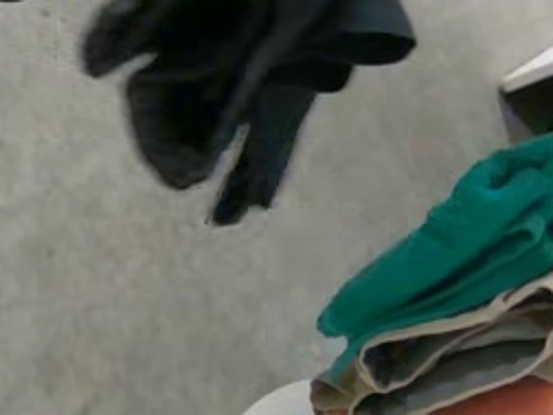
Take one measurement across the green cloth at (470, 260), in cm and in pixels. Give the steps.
Physical size ≈ 7.1 cm
Edge pixels: (442, 204), (490, 300)
Apparent size = √((490 − 442)² + (300 − 204)²) = 107 px
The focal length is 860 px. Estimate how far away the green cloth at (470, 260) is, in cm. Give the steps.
Distance = focal length × physical size / apparent size = 860 × 7.1 / 107 = 57.1 cm
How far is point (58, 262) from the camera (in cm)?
79.4
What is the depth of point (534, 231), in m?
0.537
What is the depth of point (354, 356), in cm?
61.8
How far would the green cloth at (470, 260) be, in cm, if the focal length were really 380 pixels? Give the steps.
Distance = focal length × physical size / apparent size = 380 × 7.1 / 107 = 25.2 cm
